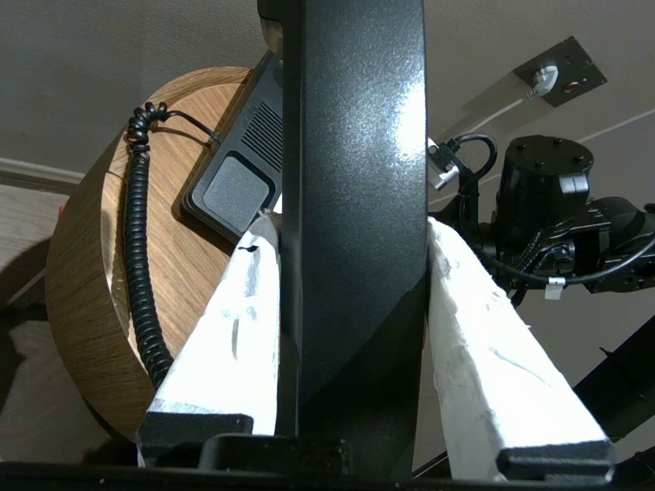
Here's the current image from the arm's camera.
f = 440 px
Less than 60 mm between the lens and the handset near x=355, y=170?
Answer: no
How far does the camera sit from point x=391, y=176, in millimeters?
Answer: 116
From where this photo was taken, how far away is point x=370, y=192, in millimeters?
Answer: 115
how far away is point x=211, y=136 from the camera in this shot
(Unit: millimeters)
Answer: 398
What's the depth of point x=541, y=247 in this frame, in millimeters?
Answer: 343
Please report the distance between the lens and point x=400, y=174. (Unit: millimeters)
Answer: 117
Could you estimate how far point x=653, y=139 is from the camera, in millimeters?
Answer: 831
